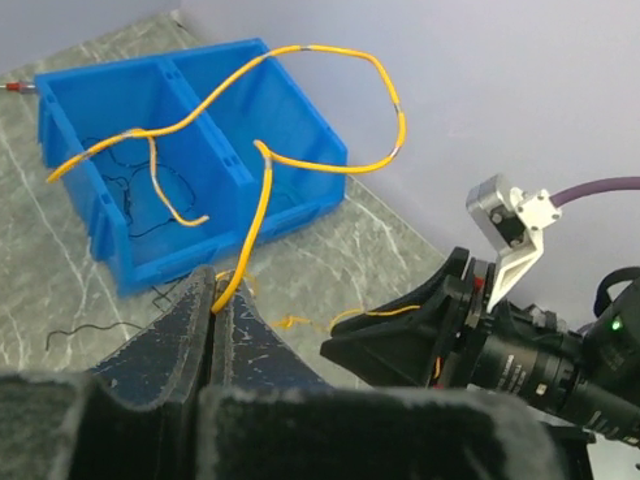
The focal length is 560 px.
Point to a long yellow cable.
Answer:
(353, 52)

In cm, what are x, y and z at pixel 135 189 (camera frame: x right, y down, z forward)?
(-22.3, -6.1, 65.5)

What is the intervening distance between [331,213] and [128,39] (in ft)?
1.30

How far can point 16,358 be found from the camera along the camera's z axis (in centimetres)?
50.6

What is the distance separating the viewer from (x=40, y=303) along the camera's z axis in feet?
1.77

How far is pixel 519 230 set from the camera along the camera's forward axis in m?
0.36

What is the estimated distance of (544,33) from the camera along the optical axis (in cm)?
62.2

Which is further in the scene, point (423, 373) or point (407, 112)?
point (407, 112)

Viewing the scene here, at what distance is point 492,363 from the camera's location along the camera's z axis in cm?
36.1

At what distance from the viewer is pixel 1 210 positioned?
0.57m

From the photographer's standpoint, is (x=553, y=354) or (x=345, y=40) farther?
(x=345, y=40)

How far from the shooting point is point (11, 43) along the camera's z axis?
0.65 m

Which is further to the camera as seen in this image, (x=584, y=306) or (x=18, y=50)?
(x=584, y=306)

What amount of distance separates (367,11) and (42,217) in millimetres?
472

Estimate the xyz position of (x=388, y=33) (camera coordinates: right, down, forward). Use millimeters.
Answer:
(84, -262, 716)

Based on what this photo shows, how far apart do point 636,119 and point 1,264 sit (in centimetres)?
67.7

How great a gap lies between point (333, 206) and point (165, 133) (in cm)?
22.7

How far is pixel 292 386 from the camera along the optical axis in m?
0.07
